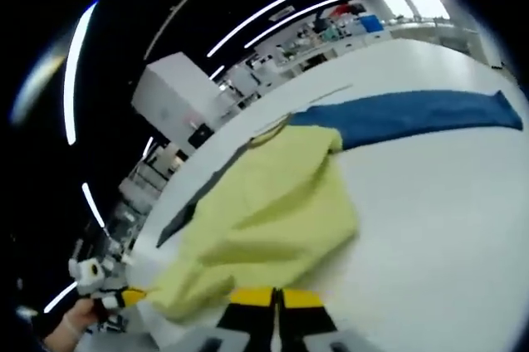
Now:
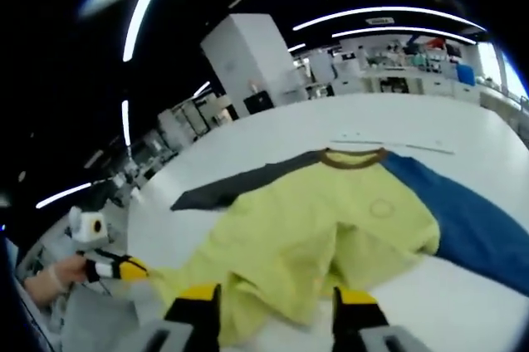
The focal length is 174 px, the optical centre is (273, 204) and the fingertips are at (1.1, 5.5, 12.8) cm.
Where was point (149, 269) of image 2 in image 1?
[146, 289]
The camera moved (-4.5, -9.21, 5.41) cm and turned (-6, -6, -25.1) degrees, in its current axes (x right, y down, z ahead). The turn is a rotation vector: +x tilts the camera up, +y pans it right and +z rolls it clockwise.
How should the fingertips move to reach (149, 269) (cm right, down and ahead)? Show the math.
Same point in image 1: (146, 289)
Lens distortion: too large to triangulate
Depth ≈ 22.7 cm
Right of the camera ≈ -21.2 cm
Down from the camera ≈ 11.0 cm
From the fingertips = (right, down, depth) - fingertips = (-21.2, 11.0, 22.7) - (1.1, 5.5, 12.8) = (-22.3, 5.5, 9.9) cm
Between the fingers? no
